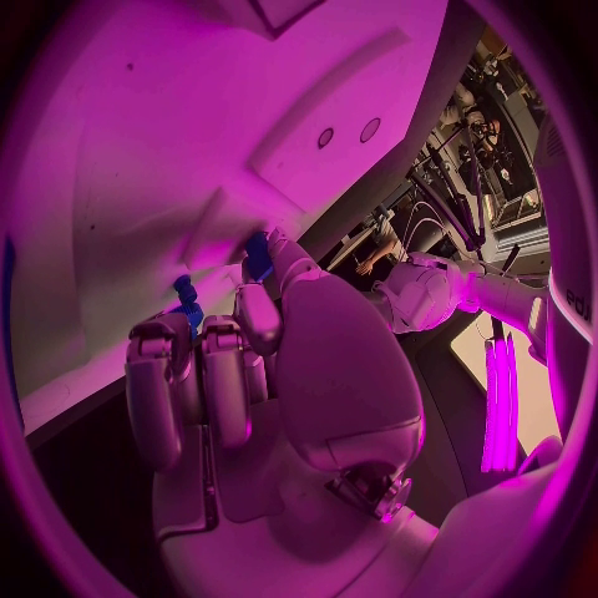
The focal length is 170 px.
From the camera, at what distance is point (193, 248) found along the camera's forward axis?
0.289 ft

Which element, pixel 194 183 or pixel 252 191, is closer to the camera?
pixel 194 183

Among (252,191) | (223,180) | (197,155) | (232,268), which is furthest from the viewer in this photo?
(232,268)

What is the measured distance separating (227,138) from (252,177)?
1.13 inches

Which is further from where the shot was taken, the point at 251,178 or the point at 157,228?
the point at 251,178

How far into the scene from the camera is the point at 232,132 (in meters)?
0.054

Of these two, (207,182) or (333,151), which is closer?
(207,182)

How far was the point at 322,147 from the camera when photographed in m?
0.088

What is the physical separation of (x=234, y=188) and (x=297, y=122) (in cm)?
4.3

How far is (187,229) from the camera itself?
78mm

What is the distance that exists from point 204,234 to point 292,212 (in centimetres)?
8.6

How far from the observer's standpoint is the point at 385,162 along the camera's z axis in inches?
8.09

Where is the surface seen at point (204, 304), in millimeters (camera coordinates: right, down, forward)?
(-103, 5, 176)

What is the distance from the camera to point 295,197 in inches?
4.77

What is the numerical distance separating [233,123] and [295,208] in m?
0.100

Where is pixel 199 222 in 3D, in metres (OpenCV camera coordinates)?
(-0.053, -0.034, 0.081)

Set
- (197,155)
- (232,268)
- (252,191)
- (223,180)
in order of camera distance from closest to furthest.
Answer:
1. (197,155)
2. (223,180)
3. (252,191)
4. (232,268)

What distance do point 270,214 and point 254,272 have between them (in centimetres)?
3.8

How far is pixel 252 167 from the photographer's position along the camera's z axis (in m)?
0.077

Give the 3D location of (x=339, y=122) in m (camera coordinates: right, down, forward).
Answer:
(0.026, -0.083, 0.076)

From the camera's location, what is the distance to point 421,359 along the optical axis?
1.758m

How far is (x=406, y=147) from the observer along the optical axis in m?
0.202

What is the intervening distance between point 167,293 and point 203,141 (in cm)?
9.4
